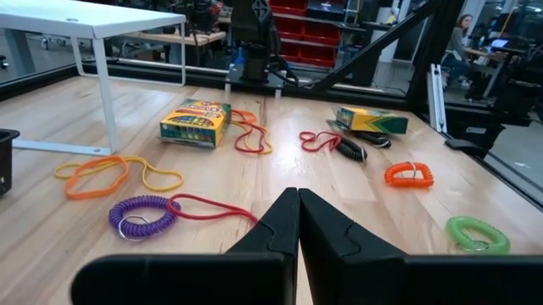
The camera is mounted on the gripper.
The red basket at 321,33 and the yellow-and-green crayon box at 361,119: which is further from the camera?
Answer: the red basket
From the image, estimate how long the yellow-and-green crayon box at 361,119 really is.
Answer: 11.5 cm
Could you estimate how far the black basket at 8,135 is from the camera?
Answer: 22.4 cm
